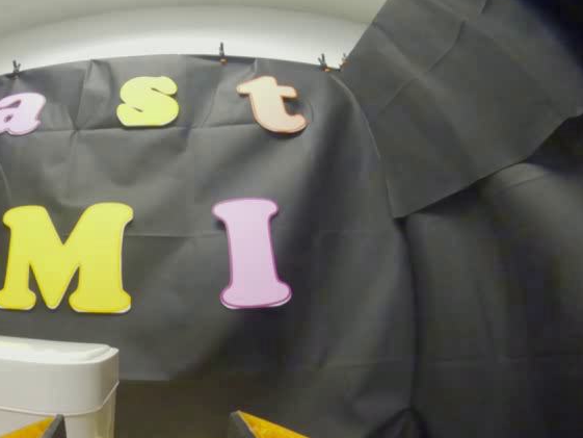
The depth of the spot at pixel (350, 307) is 0.78 m.
The spot at pixel (277, 162) has a depth from the camera of 0.89 m.
The spot at pixel (409, 385) is at a depth of 0.77 m.
distance from the spot at pixel (191, 257) to the spot at pixel (409, 385) is roughly 0.70 m
The depth of the spot at pixel (97, 124) is 0.83 m.
Measured from the camera, the spot at pixel (373, 254) is 0.84 m away.
